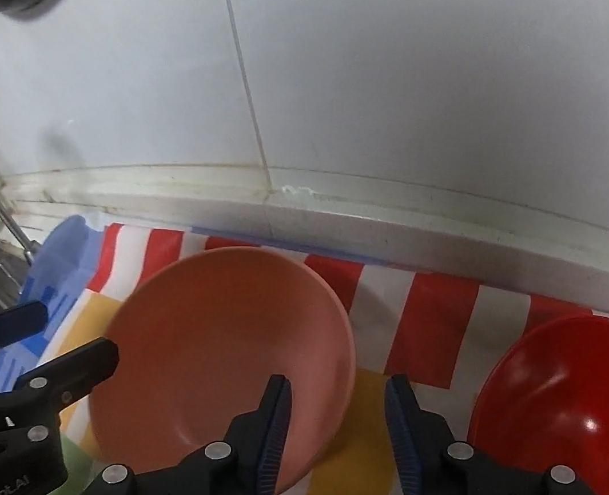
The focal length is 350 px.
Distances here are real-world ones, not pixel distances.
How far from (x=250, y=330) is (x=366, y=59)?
143mm

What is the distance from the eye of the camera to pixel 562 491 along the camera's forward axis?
4.7 cm

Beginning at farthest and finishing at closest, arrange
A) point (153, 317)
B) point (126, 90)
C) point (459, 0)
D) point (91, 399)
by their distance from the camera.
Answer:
point (126, 90) → point (153, 317) → point (91, 399) → point (459, 0)

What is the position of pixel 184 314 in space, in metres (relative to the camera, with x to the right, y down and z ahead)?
(-0.063, 0.033, 0.174)

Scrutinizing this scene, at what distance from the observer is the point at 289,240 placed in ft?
0.732

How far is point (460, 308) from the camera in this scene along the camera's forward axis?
16.9 cm

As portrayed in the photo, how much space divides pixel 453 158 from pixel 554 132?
5.4 centimetres

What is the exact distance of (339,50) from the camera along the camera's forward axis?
143mm

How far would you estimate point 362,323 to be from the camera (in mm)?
182

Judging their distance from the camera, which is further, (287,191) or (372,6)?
(287,191)

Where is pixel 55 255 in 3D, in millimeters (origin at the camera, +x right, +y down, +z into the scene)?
(-222, 0, 256)

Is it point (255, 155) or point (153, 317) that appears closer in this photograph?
point (153, 317)

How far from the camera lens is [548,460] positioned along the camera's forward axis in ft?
0.348

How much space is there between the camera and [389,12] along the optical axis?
12.1cm

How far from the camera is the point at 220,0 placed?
0.139 meters

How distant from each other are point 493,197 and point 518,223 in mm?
21

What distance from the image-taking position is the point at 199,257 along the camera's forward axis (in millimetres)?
173

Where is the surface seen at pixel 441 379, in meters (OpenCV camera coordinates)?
(0.069, 0.066, 0.159)

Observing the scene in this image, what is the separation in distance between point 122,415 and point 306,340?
9.6 cm

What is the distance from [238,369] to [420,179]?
0.137m

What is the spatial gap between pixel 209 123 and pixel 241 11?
7.6 cm

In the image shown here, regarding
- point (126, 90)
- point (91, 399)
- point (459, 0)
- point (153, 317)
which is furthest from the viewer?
point (126, 90)

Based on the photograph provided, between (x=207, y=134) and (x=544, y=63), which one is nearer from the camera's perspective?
(x=544, y=63)
